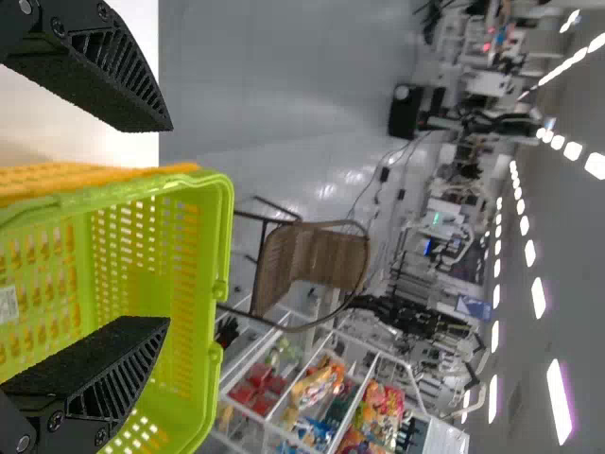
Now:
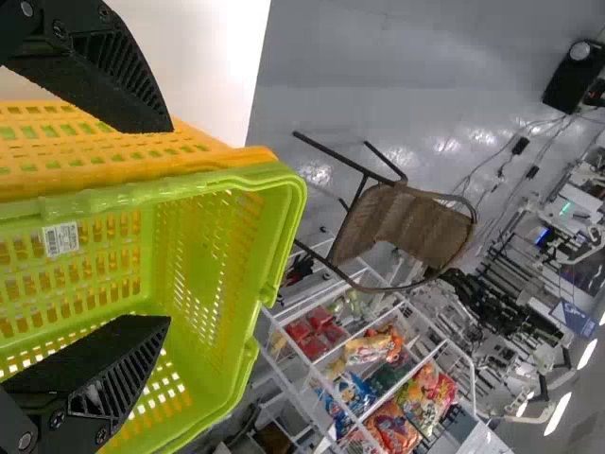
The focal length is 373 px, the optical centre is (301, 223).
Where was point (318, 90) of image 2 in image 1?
[200, 158]
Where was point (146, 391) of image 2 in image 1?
[120, 440]
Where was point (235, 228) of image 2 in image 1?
[178, 242]
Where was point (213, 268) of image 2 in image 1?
[163, 285]
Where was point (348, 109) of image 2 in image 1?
[231, 170]
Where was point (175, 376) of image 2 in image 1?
[144, 421]
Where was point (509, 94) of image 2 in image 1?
[361, 133]
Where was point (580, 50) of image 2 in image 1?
[401, 91]
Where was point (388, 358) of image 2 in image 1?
[335, 391]
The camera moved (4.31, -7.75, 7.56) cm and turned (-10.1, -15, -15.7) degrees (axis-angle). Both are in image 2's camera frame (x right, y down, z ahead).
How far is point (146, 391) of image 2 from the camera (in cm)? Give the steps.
In image 1: (120, 440)
Lens distortion: small
Without the rotation = (120, 440) rotated by (10.1, 15, 15.7) degrees = (202, 310)
Shift in y = 310 - 391 = -81 px
Pixels from centre = 310 - 223 = 87 px
Depth = (focal length * move down - pixels from centre * move ahead) / shift = (373 * (-7.75) - 87 * 7.56) / (-81) = (-2890.75 - 657.72) / (-81) = -3548.47 / (-81) = 43.8 cm
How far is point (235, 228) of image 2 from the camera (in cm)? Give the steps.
In image 1: (178, 242)
Lens distortion: small
Without the rotation = (178, 242) rotated by (10.1, 15, 15.7) degrees = (286, 157)
Shift in y = 157 - 228 = -71 px
Pixels from centre = 157 - 223 = -66 px
Depth = (focal length * move down - pixels from centre * move ahead) / shift = (373 * (-7.75) - (-66) * 7.56) / (-71) = (-2890.75 - (-498.96)) / (-71) = -2391.79 / (-71) = 33.7 cm
